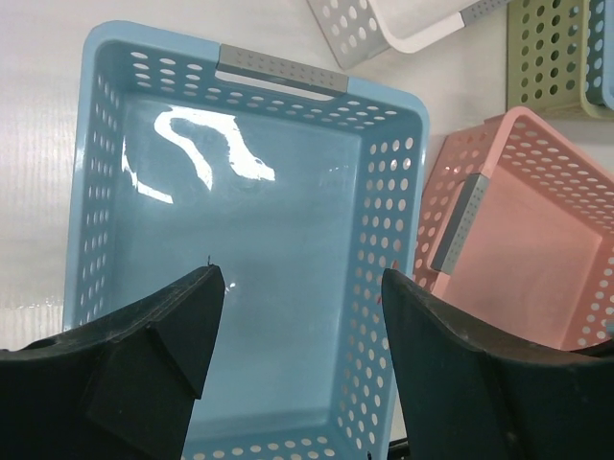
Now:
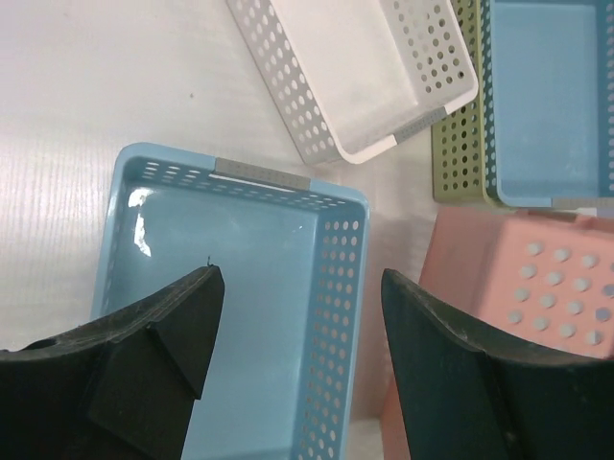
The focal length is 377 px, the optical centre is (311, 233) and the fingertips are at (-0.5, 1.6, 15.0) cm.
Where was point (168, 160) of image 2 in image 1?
[155, 47]
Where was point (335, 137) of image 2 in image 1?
[379, 16]
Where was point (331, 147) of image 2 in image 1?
[374, 32]
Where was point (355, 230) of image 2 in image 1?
[408, 149]
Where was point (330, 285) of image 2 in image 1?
[374, 239]
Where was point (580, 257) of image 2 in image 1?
out of view
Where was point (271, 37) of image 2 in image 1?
out of view
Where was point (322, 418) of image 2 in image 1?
[365, 379]
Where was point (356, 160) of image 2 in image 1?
[408, 48]
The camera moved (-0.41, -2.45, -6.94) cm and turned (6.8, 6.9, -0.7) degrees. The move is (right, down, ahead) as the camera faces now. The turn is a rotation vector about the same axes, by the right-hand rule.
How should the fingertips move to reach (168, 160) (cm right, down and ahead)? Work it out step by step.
In image 1: (155, 47)
Lens distortion: small
Corrected for the turn = (155, 47) rotated by (-6.8, -6.9, 0.7) degrees = (111, 89)
Shift in y = 89 - 160 = -71 px
Pixels from centre = 89 - 233 = -144 px
Depth = (focal length · move down - pixels from centre · move ahead) / shift = (377 · (-2.45) - (-144) · (-6.94)) / (-71) = (-923.65 - 999.36) / (-71) = -1923.01 / (-71) = 27.1 cm
Right of the camera = (x - centre x) · depth / focal length = (168 - 311) · 27.1 / 377 = -10.3 cm
Down from the camera = (y - centre y) · depth / focal length = (160 - 233) · 27.1 / 377 = -5.2 cm
Offset = (right, down, depth) - fingertips = (-10.3, -5.2, 27.1) - (-0.5, 1.6, 15.0) = (-9.8, -6.8, 12.1) cm
Would the fingertips close on that exact spot? no
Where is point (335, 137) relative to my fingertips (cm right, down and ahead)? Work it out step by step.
In image 1: (379, 16)
Lens distortion: small
Corrected for the turn = (379, 16) rotated by (-6.8, -6.9, 0.7) degrees = (333, 75)
Shift in y = 75 - 137 = -62 px
Pixels from centre = 75 - 233 = -158 px
Depth = (focal length · move down - pixels from centre · move ahead) / shift = (377 · (-2.45) - (-158) · (-6.94)) / (-62) = (-923.65 - 1096.52) / (-62) = -2020.17 / (-62) = 32.6 cm
Right of the camera = (x - centre x) · depth / focal length = (335 - 311) · 32.6 / 377 = 2.1 cm
Down from the camera = (y - centre y) · depth / focal length = (137 - 233) · 32.6 / 377 = -8.3 cm
Offset = (right, down, depth) - fingertips = (2.1, -8.3, 32.6) - (-0.5, 1.6, 15.0) = (2.6, -9.9, 17.6) cm
Would the fingertips close on that exact spot? no
